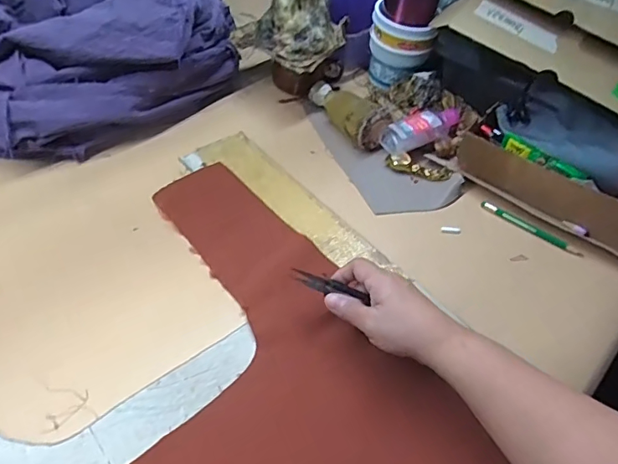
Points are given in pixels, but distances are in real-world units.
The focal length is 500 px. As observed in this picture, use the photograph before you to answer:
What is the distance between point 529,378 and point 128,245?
0.389m

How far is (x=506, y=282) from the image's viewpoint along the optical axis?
0.550 meters

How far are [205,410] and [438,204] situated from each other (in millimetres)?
352

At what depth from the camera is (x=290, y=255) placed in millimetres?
510

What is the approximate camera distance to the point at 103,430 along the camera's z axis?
38.5cm

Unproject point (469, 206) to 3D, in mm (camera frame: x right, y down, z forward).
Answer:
(187, -30, 578)

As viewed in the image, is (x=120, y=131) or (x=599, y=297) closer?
(x=599, y=297)

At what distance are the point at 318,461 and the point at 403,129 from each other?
0.402 metres

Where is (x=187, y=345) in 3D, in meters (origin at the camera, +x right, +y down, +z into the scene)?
(-0.109, 0.101, 0.443)

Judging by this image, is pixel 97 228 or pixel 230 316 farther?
pixel 97 228

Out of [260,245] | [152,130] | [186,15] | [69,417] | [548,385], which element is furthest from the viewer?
[152,130]

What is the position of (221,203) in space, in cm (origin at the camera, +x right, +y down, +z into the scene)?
(-10.0, -3.3, 56.4)

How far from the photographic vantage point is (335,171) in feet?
2.027

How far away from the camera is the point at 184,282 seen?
1.601 ft

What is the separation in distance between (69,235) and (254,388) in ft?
0.858

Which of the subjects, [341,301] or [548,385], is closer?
[548,385]

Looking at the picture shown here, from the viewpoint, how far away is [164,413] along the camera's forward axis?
1.302ft

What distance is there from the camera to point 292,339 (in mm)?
439

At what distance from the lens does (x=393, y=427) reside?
1.195 ft

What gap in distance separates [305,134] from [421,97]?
163 millimetres

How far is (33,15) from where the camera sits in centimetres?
60.3

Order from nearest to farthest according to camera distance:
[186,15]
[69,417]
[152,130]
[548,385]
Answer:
[548,385]
[69,417]
[186,15]
[152,130]

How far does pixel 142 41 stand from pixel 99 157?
14.8 cm
